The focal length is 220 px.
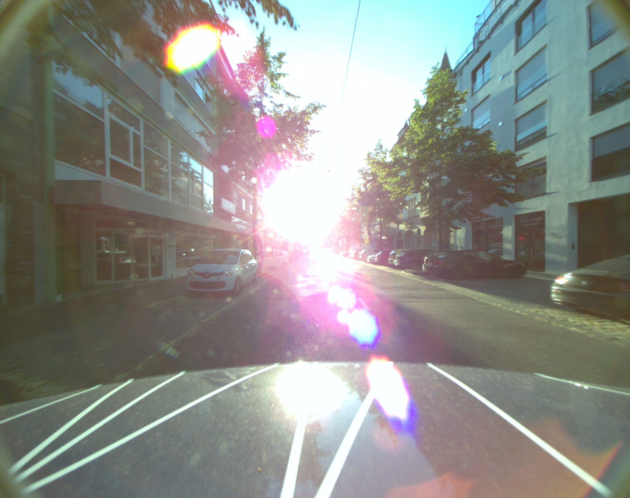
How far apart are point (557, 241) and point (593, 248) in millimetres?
1236

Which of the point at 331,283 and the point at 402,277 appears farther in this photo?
the point at 402,277

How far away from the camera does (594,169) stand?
9.88m

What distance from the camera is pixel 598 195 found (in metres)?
9.57

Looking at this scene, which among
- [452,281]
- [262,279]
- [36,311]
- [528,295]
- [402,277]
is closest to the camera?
[36,311]

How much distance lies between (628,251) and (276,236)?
36.2 metres

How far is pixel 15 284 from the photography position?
5.03 m

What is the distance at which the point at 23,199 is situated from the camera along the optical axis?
5171 mm

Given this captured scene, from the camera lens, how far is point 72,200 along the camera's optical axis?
5.47m

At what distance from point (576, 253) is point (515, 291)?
620 cm

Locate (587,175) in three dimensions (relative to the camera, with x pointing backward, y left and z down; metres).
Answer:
(-9.96, -12.23, -3.42)

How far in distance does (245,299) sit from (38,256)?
16.9 ft

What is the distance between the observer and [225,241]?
1801 cm

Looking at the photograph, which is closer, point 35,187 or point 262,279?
point 35,187

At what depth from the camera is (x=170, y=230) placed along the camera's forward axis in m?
10.4

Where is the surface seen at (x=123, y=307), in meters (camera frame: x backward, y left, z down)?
(-6.09, 5.32, 1.53)

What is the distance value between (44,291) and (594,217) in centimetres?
2025

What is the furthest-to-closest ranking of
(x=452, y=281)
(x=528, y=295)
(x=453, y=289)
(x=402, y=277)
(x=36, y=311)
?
(x=402, y=277), (x=452, y=281), (x=453, y=289), (x=528, y=295), (x=36, y=311)

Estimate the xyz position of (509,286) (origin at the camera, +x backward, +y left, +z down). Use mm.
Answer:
(-9289, -8097, 1462)

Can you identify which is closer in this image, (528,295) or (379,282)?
(528,295)

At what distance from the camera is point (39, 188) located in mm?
5436

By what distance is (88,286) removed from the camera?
8386 mm

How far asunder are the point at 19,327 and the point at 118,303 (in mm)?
2036
